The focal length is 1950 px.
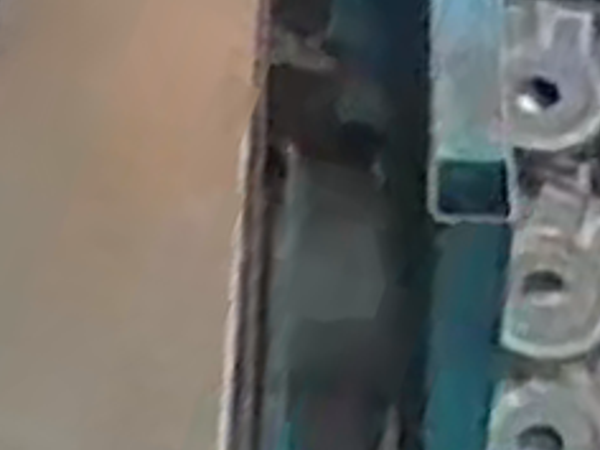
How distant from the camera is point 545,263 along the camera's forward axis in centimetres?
120.7

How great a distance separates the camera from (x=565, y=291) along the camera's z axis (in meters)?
1.202

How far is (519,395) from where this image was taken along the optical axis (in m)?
1.198

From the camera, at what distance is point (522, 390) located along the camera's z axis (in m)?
1.198

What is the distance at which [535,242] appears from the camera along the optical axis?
1212 mm

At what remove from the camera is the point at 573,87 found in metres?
1.266
